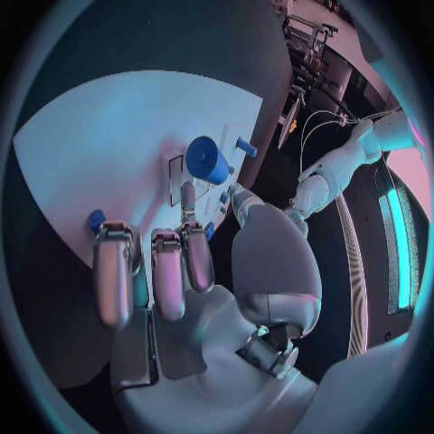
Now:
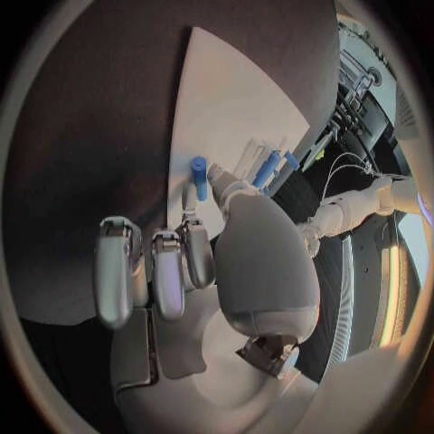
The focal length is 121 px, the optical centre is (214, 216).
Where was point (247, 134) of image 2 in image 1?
[146, 156]
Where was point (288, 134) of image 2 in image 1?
[230, 119]
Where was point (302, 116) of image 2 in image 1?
[242, 89]
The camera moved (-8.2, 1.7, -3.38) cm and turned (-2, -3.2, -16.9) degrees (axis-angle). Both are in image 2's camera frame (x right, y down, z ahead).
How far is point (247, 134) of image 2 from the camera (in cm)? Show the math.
Match in image 1: (146, 156)
Lens distortion: too large to triangulate
Estimated depth ≈ 13.3 cm
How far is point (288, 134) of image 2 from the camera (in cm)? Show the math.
Match in image 1: (230, 119)
Lens distortion: too large to triangulate
Estimated depth ≈ 20.3 cm
